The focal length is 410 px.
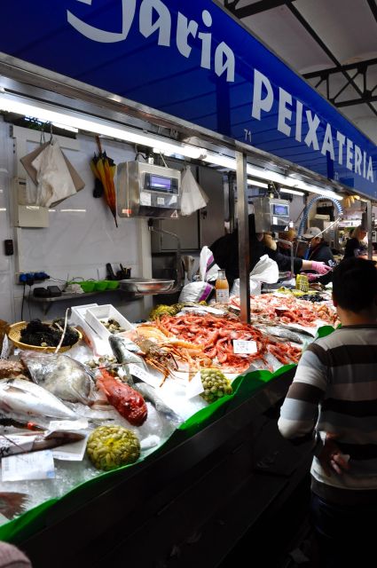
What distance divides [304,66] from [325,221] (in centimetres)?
430

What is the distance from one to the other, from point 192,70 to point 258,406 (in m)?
1.80

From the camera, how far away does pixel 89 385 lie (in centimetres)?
178

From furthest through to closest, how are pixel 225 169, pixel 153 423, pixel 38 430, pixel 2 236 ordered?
pixel 225 169 > pixel 2 236 > pixel 153 423 > pixel 38 430

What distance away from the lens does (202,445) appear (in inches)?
68.4

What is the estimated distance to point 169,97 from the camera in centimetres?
212

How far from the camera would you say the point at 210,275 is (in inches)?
187

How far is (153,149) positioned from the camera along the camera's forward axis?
3.71m

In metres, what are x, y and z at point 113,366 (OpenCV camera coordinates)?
(-0.36, 0.40, 2.01)

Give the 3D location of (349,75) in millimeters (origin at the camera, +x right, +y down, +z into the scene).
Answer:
(3253, -4191, 8312)

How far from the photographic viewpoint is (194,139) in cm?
278

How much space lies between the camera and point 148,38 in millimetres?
1861

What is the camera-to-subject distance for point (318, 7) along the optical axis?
5691mm

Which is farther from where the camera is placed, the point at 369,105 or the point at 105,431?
the point at 369,105

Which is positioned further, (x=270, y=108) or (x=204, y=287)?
(x=204, y=287)

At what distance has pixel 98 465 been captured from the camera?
1.34 meters

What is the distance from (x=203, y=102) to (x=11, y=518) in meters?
2.13

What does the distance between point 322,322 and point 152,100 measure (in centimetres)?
234

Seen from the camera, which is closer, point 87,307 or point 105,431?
point 105,431

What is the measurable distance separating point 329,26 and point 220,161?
437 cm

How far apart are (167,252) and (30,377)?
5.75 meters

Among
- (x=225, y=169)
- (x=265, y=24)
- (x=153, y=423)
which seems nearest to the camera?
(x=153, y=423)

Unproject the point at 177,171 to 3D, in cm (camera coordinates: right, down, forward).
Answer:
(-9, -94, 347)
